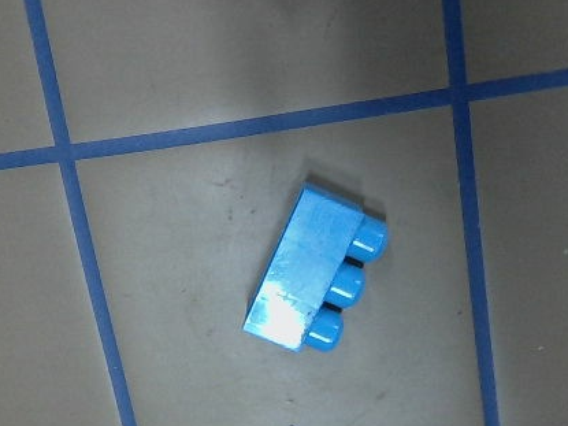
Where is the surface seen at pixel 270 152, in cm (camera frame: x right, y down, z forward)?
(-0.8, -3.6, 38.6)

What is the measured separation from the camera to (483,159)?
38.3 centimetres

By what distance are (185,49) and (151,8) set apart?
0.030m

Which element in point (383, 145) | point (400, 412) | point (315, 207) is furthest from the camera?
point (400, 412)

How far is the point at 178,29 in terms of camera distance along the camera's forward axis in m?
0.375

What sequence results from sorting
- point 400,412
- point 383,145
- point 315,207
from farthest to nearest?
1. point 400,412
2. point 383,145
3. point 315,207

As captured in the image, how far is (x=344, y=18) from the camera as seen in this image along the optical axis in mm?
370

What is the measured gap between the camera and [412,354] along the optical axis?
40.8 centimetres

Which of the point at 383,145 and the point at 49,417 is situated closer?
the point at 383,145

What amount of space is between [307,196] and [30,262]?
0.613 ft

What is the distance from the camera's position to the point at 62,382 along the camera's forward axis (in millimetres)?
423

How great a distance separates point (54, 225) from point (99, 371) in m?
0.102

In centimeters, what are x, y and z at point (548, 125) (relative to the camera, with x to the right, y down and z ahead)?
(15.6, -5.2, 37.7)

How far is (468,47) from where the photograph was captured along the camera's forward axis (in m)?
0.371

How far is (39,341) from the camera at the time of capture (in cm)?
41.7

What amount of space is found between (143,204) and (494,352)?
0.243 meters

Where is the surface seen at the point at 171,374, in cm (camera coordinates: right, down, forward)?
(-7.5, 10.7, 41.8)

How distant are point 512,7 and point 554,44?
33mm

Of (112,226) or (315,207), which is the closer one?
(315,207)

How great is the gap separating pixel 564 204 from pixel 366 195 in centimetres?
12.0

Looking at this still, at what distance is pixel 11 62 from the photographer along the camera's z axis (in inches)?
15.05

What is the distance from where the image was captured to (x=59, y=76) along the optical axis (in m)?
0.383

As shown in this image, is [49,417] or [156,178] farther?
[49,417]
